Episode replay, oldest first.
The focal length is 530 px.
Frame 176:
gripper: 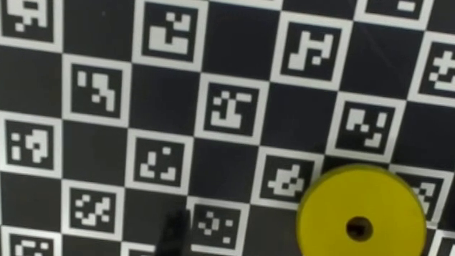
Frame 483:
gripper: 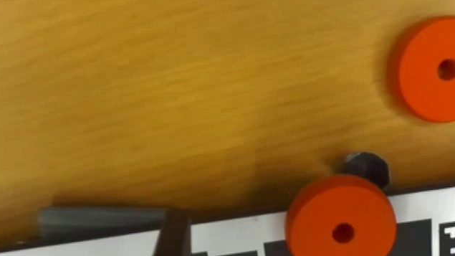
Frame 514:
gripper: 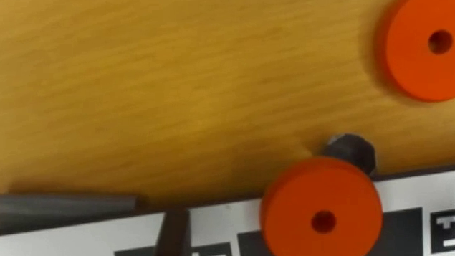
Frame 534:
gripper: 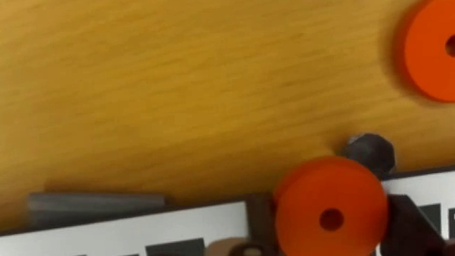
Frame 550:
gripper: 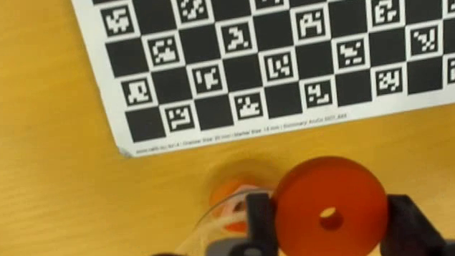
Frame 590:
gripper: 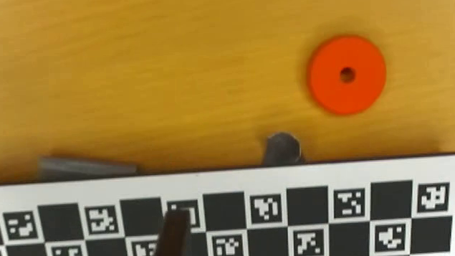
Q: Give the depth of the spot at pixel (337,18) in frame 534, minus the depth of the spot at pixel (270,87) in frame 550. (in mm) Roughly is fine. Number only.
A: -114
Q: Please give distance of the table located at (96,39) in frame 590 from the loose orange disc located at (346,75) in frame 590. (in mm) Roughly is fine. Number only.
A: 122
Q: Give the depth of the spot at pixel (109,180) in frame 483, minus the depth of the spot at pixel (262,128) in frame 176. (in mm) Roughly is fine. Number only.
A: 42
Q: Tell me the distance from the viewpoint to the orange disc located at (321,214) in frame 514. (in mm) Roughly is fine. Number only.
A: 160
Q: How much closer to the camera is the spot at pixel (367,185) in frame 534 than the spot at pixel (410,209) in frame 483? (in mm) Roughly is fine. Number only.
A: 24
